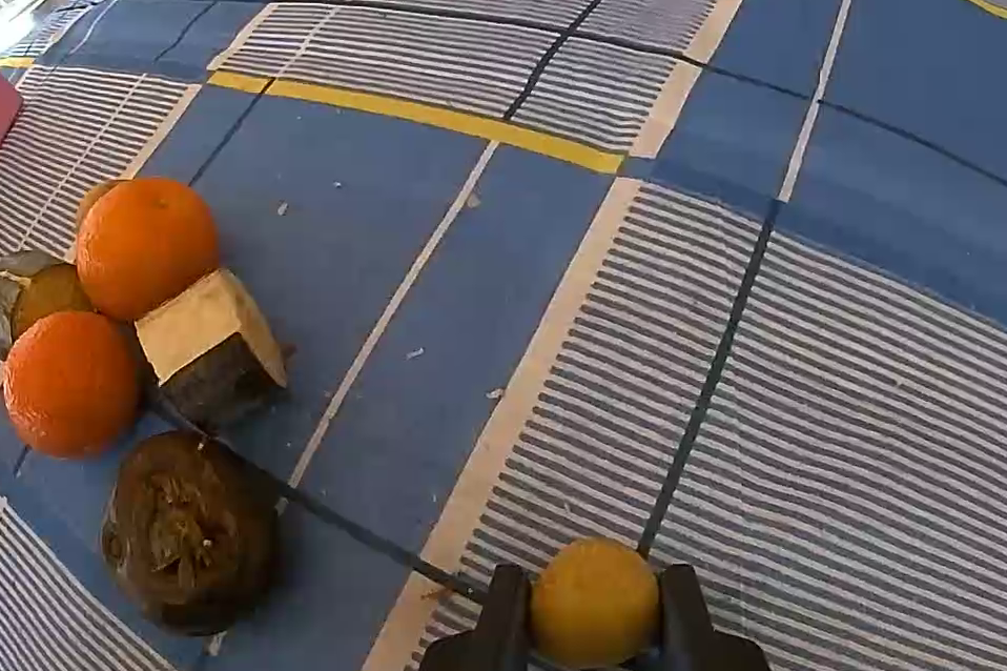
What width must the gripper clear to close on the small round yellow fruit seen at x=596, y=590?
2.2 cm
